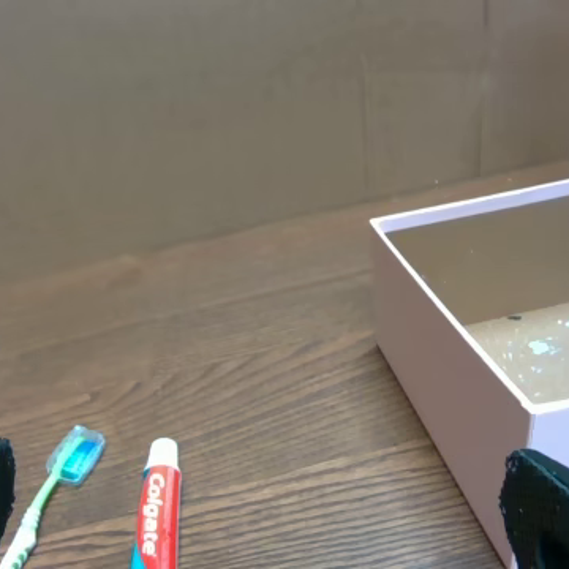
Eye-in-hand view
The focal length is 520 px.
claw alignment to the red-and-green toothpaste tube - Left 51 millimetres; down 156 millimetres.
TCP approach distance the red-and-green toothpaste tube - 107 millimetres.
